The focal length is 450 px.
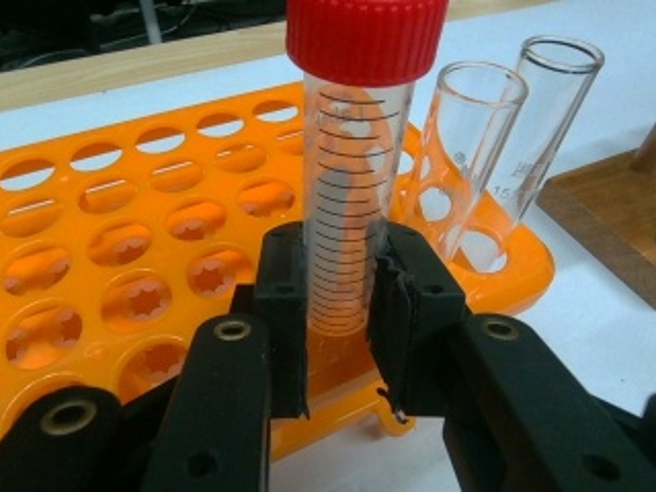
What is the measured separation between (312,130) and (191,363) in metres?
0.04

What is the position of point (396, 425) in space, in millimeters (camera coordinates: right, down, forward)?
(18, 49, 122)

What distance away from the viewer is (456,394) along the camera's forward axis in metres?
0.07

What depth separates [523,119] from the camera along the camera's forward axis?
0.319 ft

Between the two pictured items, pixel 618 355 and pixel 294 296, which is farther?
pixel 618 355

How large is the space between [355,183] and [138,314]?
7.7 cm

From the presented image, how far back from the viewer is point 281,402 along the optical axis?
0.267 ft

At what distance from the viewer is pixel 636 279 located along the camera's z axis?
18.1cm

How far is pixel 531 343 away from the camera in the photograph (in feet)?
0.23

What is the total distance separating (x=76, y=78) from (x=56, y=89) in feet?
0.06

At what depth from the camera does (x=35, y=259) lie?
0.391 ft

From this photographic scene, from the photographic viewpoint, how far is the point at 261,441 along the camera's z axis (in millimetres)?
50

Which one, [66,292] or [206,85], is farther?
[206,85]

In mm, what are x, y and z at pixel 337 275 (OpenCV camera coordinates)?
(1, 5, 81)

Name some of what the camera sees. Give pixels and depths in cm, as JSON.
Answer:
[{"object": "orange rack", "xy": [70, 255], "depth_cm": 11.9}, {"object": "red cap", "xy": [365, 44], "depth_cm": 4.8}]

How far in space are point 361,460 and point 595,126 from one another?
23.1 centimetres

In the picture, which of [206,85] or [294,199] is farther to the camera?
[206,85]

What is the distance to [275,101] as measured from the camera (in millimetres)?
177
